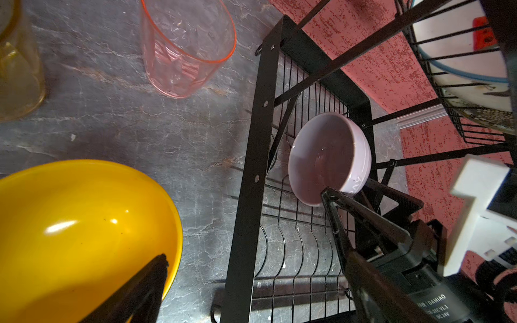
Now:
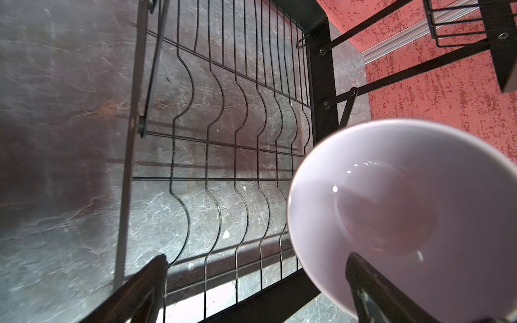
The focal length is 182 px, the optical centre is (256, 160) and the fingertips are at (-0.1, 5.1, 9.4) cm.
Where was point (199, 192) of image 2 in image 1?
[268, 226]
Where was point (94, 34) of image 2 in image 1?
[225, 116]
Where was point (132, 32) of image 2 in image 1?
[243, 114]
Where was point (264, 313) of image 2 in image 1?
out of view
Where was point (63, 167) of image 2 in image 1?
[202, 196]
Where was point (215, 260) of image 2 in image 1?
[278, 284]
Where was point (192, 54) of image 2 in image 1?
[277, 129]
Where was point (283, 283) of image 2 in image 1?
[326, 320]
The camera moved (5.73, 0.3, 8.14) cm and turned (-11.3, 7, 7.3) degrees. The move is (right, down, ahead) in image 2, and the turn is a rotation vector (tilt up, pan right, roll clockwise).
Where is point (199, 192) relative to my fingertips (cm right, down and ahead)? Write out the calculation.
Same point in image 1: (268, 226)
Lens distortion: small
Corrected for the turn = (268, 226) rotated by (11.3, -7, -7.3) degrees = (251, 187)
Disparity in x = 251 - 199 = 52 px
Pixels from centre = 251 - 256 = -5 px
Depth = (focal length * move right - pixels from centre * move ahead) / disparity = (182 * 5.73 - (-5) * 8.14) / 52 = (1042.86 - (-40.7)) / 52 = 1083.56 / 52 = 20.8 cm
Right of the camera ≈ -6.6 cm
Down from the camera ≈ 3.4 cm
Offset = (right, down, depth) - fingertips = (-6.6, 3.4, 20.8) - (-0.1, 5.1, 9.4) = (-6.5, -1.7, 11.4) cm
If I closed now, would that point be between the fingertips? no
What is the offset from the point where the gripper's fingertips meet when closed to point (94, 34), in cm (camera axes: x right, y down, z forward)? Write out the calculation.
Same point in image 1: (225, 116)
Lens distortion: small
Corrected for the turn = (225, 116) rotated by (11.3, -7, -7.3) degrees = (190, 80)
Disparity in x = 190 - 94 = 96 px
Pixels from centre = 190 - 256 = -66 px
Depth = (focal length * move right - pixels from centre * move ahead) / disparity = (182 * 5.73 - (-66) * 8.14) / 96 = (1042.86 - (-537.24)) / 96 = 1580.1 / 96 = 16.5 cm
Right of the camera ≈ -14.8 cm
Down from the camera ≈ -10.7 cm
Offset = (right, down, depth) - fingertips = (-14.8, -10.7, 16.5) - (-0.1, 5.1, 9.4) = (-14.7, -15.8, 7.1) cm
If I closed now, would that point be between the fingertips? no
